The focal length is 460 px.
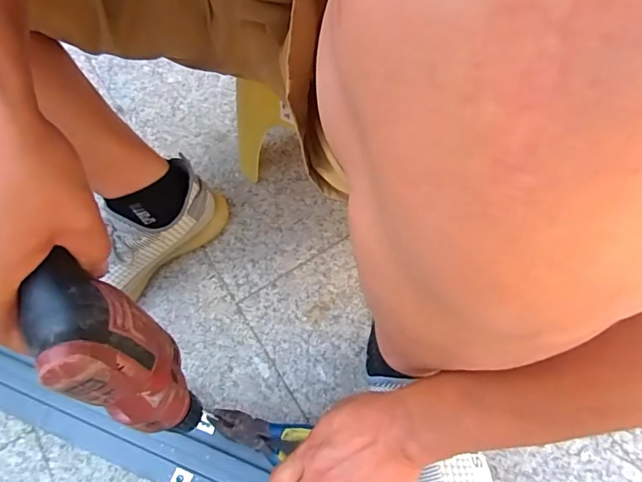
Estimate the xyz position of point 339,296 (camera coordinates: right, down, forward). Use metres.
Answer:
(0.026, 0.080, 0.648)

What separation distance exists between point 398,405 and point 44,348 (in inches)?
10.46

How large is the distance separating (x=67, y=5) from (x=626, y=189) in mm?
414

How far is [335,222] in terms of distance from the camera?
70.3cm

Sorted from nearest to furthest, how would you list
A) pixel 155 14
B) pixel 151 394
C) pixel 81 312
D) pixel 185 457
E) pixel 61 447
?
pixel 81 312 < pixel 151 394 < pixel 155 14 < pixel 185 457 < pixel 61 447

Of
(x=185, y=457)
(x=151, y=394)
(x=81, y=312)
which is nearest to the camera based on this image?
(x=81, y=312)

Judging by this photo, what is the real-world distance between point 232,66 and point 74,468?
1.701 feet

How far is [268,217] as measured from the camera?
2.333 ft

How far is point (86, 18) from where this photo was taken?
1.258 feet

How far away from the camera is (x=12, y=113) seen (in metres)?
0.239

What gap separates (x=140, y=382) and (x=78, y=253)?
0.104 metres

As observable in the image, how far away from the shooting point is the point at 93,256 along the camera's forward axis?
11.99 inches

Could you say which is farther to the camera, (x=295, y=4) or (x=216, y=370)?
(x=216, y=370)

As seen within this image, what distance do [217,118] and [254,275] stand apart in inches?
12.32

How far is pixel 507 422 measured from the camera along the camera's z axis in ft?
0.951

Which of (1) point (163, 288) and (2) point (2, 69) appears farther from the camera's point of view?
(1) point (163, 288)

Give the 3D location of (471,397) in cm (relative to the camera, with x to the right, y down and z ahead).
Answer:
(10.3, 10.8, 30.9)

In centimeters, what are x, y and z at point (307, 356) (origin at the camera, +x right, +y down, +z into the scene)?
(-1.8, 15.6, 61.2)

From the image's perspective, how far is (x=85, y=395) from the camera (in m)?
0.285

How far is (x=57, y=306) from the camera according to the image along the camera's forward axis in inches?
10.79

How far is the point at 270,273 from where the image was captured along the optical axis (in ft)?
2.197

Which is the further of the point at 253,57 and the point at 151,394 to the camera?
the point at 253,57

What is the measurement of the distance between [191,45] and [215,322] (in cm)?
36.2
